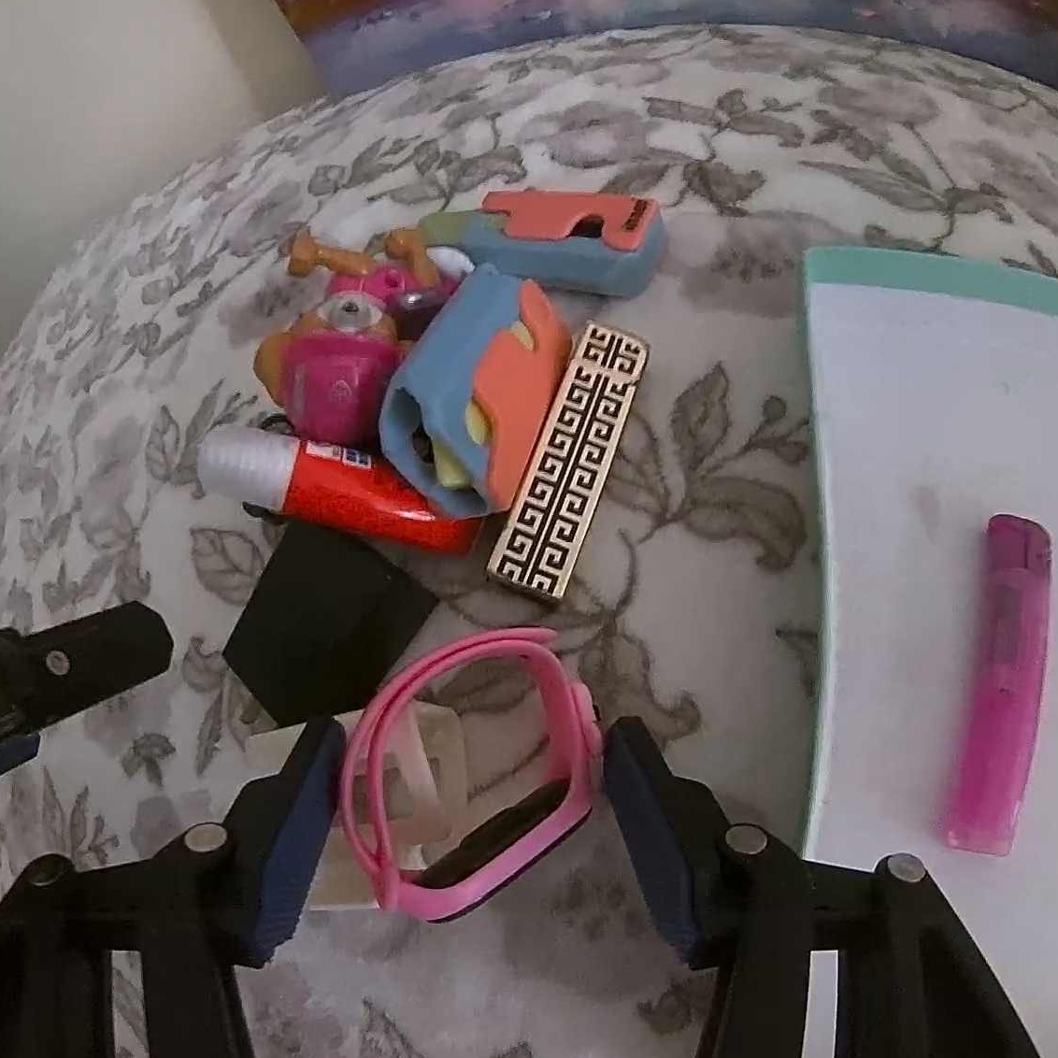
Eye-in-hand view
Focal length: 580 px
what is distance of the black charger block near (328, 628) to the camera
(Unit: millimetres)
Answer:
Approx. 141 mm.
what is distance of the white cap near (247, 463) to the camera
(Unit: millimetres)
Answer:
Approx. 132 mm.
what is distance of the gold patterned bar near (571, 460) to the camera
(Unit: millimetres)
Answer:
Approx. 142 mm.
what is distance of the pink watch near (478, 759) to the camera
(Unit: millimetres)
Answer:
Approx. 144 mm.
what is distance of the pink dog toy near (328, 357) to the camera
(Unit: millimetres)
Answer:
Approx. 130 mm.
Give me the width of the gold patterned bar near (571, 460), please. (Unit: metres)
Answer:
Approx. 0.020 m.
